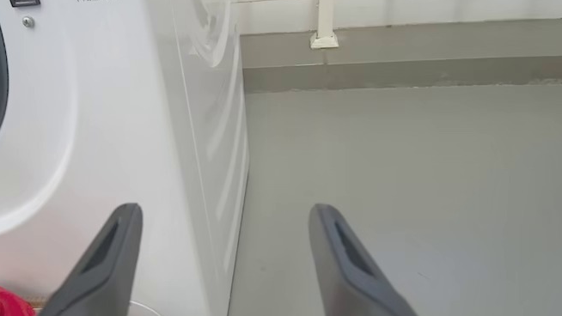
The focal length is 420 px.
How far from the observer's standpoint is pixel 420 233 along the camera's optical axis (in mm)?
697

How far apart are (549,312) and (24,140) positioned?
2.115ft

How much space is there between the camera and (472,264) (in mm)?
644

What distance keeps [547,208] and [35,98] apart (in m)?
0.77

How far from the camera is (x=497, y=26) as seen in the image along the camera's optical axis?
1.22 metres

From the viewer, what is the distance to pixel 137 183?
336mm

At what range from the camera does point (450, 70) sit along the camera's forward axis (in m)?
1.08

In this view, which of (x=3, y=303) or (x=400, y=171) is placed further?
(x=400, y=171)

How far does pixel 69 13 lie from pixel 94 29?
1.9 centimetres

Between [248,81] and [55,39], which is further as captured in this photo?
[248,81]

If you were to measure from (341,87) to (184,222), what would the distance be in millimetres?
798

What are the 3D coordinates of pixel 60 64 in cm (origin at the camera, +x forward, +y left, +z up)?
(29.3, 16.6, 7.0)

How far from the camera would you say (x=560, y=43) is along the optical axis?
3.658ft

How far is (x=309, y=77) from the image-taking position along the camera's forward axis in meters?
1.07

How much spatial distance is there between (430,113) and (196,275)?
76.8cm

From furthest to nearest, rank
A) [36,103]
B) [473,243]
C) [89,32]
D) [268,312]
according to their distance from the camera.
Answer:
1. [473,243]
2. [268,312]
3. [36,103]
4. [89,32]

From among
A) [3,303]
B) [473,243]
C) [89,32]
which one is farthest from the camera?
[473,243]

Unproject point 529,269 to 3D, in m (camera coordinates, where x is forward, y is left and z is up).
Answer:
(0.639, -0.342, -0.155)

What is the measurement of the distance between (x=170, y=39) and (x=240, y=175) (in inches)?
15.27

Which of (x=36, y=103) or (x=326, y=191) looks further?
(x=326, y=191)

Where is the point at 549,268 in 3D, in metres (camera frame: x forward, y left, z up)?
(0.639, -0.368, -0.153)

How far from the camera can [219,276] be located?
497 millimetres

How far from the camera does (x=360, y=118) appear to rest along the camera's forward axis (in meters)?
1.00
